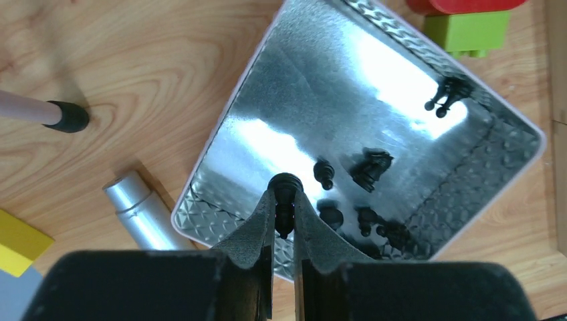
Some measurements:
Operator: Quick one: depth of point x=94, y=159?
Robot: Depth: 8.5 inches.
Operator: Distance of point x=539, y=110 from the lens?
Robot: Point x=539, y=110 sits about 8.2 inches away.
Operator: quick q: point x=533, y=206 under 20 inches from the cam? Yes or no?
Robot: yes
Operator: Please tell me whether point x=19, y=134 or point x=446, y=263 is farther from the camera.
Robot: Point x=19, y=134 is further.
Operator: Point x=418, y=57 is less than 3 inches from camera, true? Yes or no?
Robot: no
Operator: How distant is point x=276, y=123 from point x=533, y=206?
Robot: Just about 9.1 inches.
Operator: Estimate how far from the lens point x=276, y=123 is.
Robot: I'd estimate 8.0 inches.
